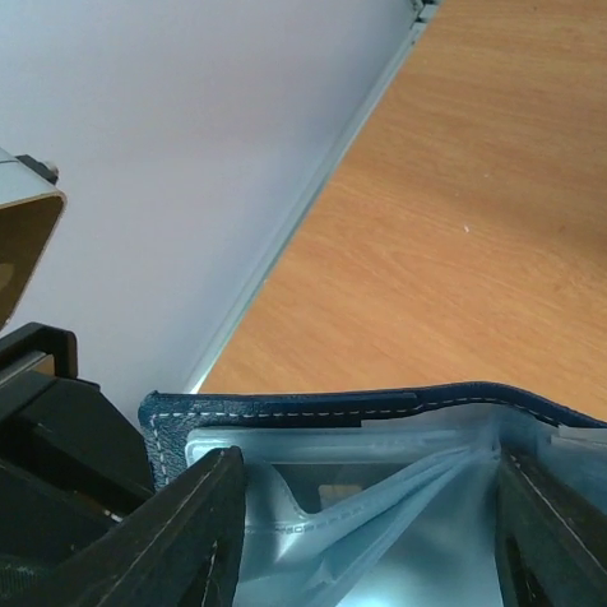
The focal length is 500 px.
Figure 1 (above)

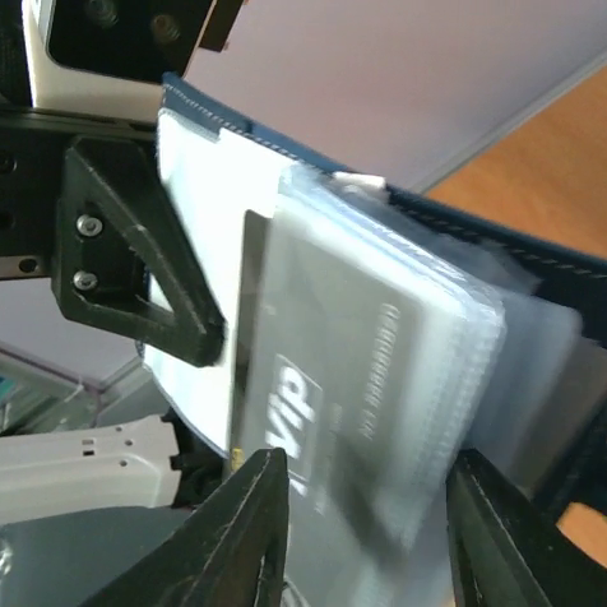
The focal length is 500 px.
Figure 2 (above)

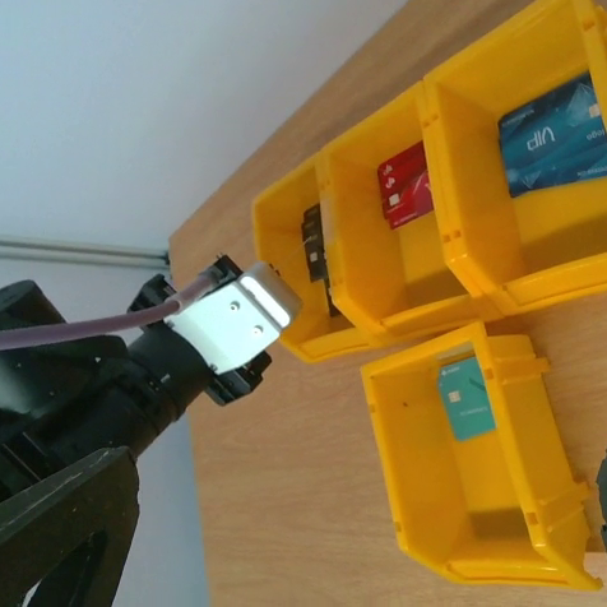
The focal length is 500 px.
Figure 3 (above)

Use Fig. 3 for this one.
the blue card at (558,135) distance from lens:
36.2 cm
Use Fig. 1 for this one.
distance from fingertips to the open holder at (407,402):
1.6 cm
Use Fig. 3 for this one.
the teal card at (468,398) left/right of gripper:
right
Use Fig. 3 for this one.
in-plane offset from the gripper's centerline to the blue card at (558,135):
13.8 cm to the right, then 2.0 cm up
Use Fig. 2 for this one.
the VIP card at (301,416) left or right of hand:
left
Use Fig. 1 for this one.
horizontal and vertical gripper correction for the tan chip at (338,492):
0.6 cm to the left, then 0.5 cm down
